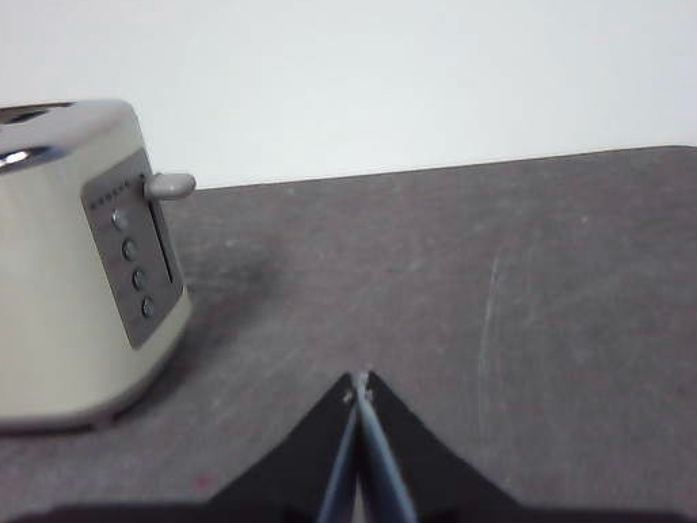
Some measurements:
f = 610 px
Should the hand be moved left or right to match up with the toaster near <37, 286>? (Use "None" if it's out of view.) Answer: Left
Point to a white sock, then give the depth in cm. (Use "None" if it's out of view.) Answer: None
Give a pixel on a button, and its distance along the optical axis in cm. (Use "None" if it's out of view.) Answer: <129, 251>, 37.6 centimetres
